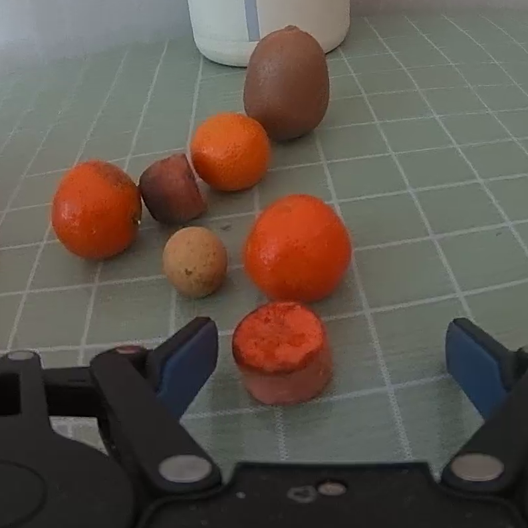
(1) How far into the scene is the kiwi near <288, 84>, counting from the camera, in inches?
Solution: 9.6 in
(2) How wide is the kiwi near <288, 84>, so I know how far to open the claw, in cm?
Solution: 4.5 cm
